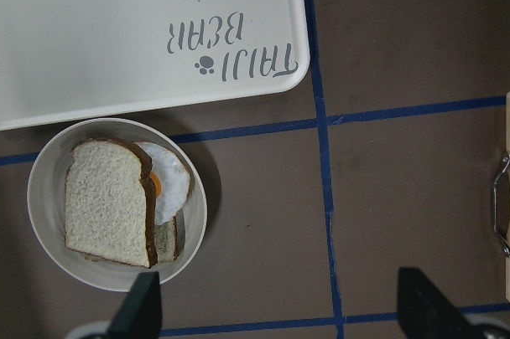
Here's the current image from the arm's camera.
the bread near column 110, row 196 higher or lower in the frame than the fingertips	higher
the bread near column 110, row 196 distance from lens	0.402 meters
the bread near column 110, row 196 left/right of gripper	left
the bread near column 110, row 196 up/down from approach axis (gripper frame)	0.029 meters down
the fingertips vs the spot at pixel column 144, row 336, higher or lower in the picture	higher
